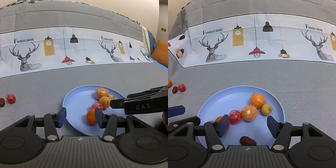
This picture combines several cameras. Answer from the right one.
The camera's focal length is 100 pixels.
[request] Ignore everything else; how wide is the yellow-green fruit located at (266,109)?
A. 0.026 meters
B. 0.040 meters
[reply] A.
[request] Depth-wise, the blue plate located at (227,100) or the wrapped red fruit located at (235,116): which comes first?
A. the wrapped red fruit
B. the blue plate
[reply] A.
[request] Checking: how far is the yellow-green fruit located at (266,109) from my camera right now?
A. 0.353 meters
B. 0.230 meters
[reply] B.
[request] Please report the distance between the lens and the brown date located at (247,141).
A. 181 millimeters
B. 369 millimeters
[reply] A.
